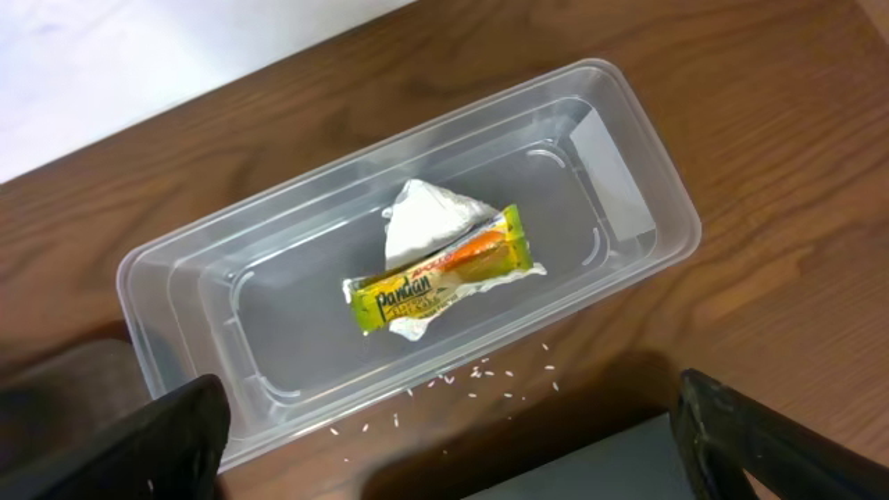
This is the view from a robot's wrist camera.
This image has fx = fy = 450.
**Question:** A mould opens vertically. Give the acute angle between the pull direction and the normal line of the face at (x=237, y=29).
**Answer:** 89°

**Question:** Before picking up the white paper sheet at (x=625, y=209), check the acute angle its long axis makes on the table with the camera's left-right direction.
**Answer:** 59°

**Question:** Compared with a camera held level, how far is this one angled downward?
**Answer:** 82°

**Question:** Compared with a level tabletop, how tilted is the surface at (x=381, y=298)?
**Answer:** 12°

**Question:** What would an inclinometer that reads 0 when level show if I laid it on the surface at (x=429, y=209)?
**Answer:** 18°

